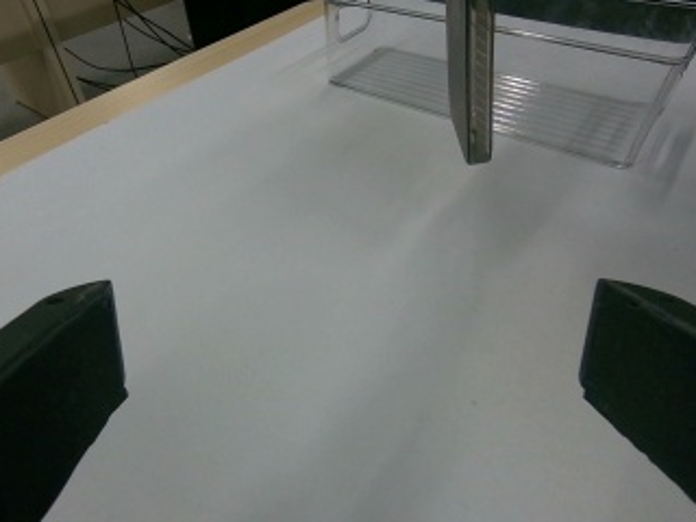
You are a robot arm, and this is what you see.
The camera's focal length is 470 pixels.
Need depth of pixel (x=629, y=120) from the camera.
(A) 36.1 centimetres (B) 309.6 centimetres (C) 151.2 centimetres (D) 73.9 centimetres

A

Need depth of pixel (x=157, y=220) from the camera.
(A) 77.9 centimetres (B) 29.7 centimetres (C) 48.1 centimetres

B

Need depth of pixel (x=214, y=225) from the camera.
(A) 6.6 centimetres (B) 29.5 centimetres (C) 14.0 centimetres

B

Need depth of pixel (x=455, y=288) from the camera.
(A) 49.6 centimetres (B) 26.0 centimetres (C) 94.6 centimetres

B

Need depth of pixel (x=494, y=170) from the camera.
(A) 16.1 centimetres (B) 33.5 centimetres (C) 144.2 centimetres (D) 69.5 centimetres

B

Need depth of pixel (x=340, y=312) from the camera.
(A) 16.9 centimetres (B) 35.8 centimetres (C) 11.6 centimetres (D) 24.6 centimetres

D

